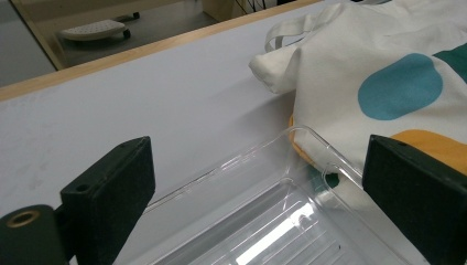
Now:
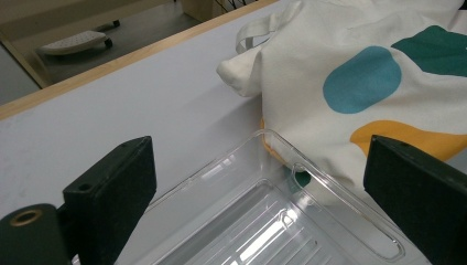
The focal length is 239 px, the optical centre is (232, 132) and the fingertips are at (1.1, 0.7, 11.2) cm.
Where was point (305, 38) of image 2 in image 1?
[347, 38]
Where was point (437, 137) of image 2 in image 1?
out of view
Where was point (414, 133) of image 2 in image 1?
[452, 145]
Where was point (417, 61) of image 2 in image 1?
[459, 73]
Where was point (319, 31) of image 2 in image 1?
[361, 33]
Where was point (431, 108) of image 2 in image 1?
out of view
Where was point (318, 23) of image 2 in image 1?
[360, 26]
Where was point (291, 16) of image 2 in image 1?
[329, 17]
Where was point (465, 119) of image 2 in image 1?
out of view
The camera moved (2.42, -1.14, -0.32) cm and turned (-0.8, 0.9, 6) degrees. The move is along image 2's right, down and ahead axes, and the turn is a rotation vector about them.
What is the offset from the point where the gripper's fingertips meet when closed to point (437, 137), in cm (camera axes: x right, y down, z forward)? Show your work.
In image 1: out of view, so can't triangulate
Estimated depth ≈ 19.5 cm
Right of the camera ≈ 16.9 cm
Down from the camera ≈ 0.5 cm
Offset = (right, down, depth) − fingertips = (16.9, 0.5, 19.5) − (1.1, 0.7, 11.2) = (15.8, -0.2, 8.3) cm
Between the fingers? no
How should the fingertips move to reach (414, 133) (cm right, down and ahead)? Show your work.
In image 1: (452, 145)
Lens distortion: small
Without the rotation = (452, 145) rotated by (0.8, -0.9, -6) degrees = (445, 119)
Disparity in x = 445 − 414 = 31 px
Pixels from centre = 445 − 232 = 213 px
Depth = (focal length × move right − pixels from centre × move ahead) ÷ disparity = (239 × 2.42 − 213 × (-0.32)) ÷ 31 = (578.38 − (-68.16)) ÷ 31 = 646.54 ÷ 31 = 20.9 cm
Right of the camera ≈ 16.1 cm
Down from the camera ≈ 0.1 cm
Offset = (right, down, depth) − fingertips = (16.1, 0.1, 20.9) − (1.1, 0.7, 11.2) = (15.0, -0.6, 9.7) cm
Between the fingers? no
